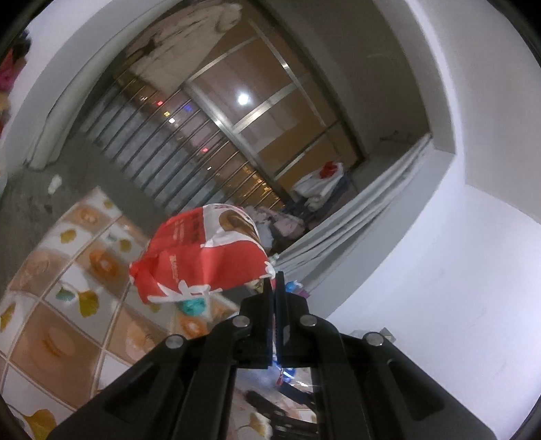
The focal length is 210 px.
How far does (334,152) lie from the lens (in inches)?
107.06

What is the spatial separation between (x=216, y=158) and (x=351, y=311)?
1964 mm

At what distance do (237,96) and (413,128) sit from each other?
6.747 feet

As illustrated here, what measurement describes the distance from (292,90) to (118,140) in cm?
210.5

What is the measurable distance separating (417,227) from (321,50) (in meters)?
2.28

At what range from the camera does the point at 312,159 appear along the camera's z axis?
265.6cm

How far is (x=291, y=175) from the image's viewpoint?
2.63 meters

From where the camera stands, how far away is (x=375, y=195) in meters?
1.46

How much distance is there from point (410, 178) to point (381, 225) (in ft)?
1.70

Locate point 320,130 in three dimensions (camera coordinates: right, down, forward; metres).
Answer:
(0.660, -1.174, 2.547)

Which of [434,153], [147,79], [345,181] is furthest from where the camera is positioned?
[345,181]

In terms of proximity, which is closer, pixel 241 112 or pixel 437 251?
pixel 437 251

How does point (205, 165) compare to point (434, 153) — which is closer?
point (434, 153)

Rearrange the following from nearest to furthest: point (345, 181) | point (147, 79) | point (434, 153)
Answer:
point (147, 79)
point (434, 153)
point (345, 181)

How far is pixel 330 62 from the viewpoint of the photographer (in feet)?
6.67

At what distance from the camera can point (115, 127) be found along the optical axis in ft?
5.54

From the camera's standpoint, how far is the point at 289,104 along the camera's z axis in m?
2.29

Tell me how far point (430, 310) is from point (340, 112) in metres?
2.58

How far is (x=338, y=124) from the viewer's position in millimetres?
2583

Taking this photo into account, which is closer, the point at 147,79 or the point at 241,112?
the point at 147,79

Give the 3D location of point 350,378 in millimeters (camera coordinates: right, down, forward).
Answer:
(24, 46, 46)

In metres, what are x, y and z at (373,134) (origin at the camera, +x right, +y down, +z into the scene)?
(1.490, -1.242, 2.618)

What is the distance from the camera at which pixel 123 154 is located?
1.82 meters
